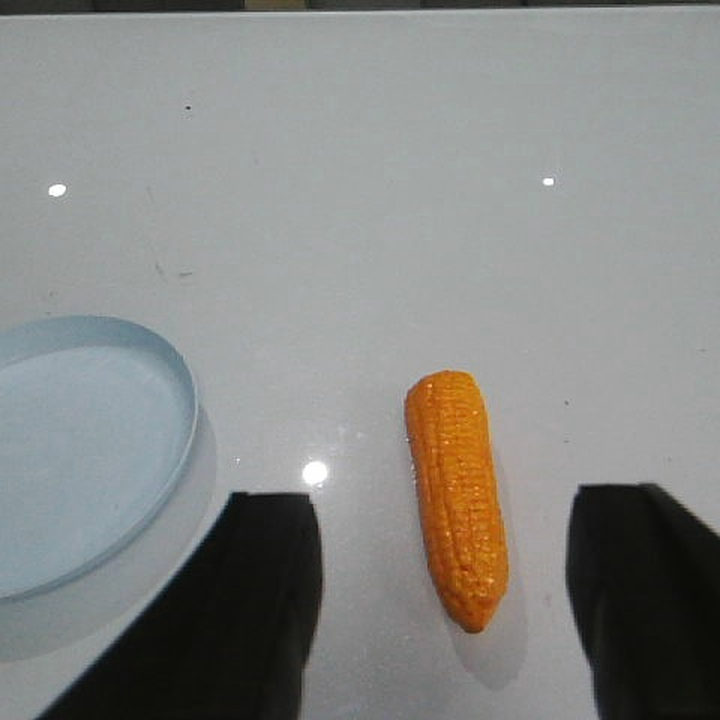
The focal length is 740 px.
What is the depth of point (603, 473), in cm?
40.0
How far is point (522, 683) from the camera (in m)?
0.333
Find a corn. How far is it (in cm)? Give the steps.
Position in the image: (447, 420)
Endpoints: (439, 373), (478, 631)
Apparent size = √((478 - 439)² + (631 - 373)²) = 261 px
Physical size ≈ 13.1 cm
Depth = focal length × physical size / apparent size = 740 × 13.1 / 261 = 37.1 cm
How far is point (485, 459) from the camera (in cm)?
36.8
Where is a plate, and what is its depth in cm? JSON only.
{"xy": [77, 408], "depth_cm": 44.6}
